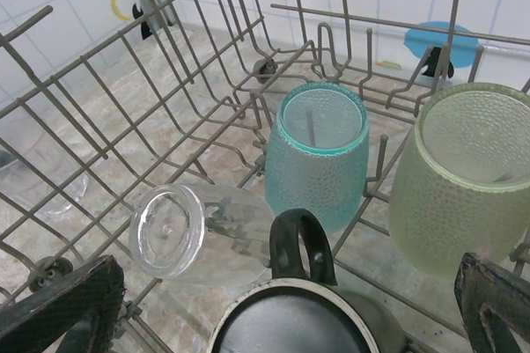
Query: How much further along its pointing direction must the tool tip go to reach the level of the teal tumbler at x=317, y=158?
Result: approx. 98 mm
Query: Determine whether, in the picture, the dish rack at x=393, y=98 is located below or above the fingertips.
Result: above
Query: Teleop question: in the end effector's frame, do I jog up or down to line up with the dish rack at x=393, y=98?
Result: down
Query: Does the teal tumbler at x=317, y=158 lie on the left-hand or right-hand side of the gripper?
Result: right
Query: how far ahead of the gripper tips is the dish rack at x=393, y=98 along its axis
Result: approx. 326 mm
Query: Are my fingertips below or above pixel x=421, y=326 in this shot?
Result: above
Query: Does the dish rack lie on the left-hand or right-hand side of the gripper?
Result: right
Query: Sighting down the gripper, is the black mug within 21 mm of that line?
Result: nope
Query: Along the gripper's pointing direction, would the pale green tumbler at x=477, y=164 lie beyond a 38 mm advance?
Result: yep
